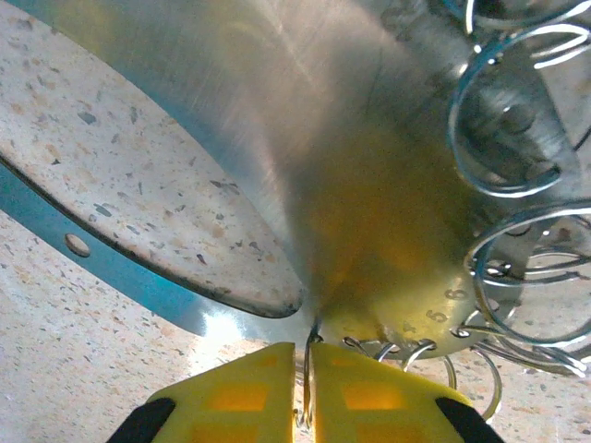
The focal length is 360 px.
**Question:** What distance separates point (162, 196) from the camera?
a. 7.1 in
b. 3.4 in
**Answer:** b

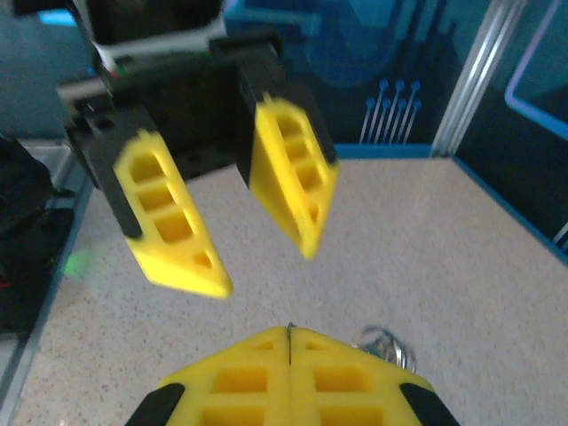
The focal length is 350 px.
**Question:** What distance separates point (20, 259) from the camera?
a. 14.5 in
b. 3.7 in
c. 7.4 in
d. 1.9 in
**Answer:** a

